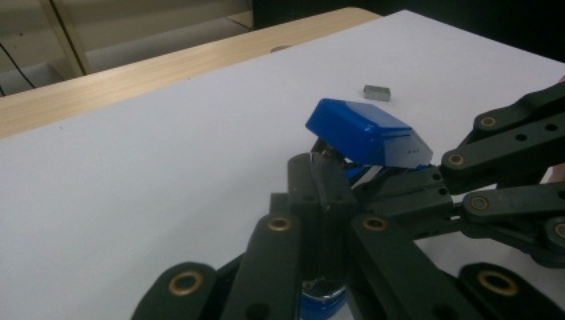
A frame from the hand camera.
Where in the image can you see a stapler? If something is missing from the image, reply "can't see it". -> (364, 131)
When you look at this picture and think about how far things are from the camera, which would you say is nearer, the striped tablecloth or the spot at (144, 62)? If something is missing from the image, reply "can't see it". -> can't see it
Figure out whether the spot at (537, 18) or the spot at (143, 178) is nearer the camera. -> the spot at (143, 178)
